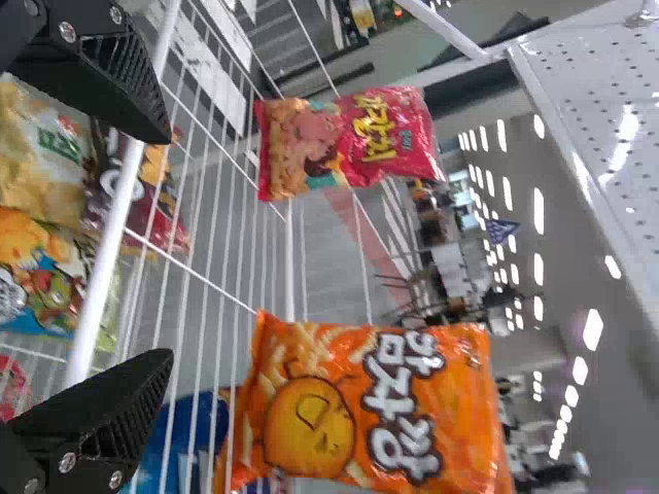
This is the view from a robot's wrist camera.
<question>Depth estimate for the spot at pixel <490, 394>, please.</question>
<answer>339 mm</answer>
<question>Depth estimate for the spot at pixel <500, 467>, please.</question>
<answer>298 mm</answer>
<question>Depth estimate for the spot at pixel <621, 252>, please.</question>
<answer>370 mm</answer>
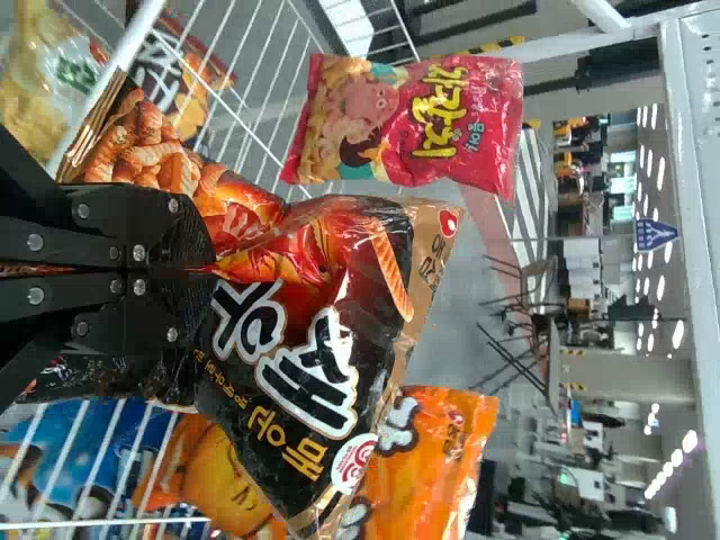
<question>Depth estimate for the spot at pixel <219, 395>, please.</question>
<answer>169 mm</answer>
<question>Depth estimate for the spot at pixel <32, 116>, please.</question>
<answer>436 mm</answer>
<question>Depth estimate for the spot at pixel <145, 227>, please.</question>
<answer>137 mm</answer>
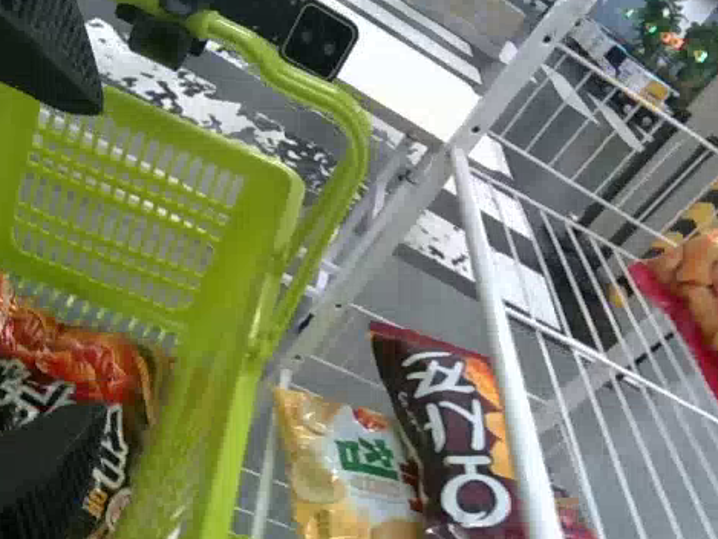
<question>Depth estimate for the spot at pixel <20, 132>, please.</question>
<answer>432 mm</answer>
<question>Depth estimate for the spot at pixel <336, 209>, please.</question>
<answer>290 mm</answer>
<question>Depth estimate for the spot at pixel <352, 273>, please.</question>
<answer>528 mm</answer>
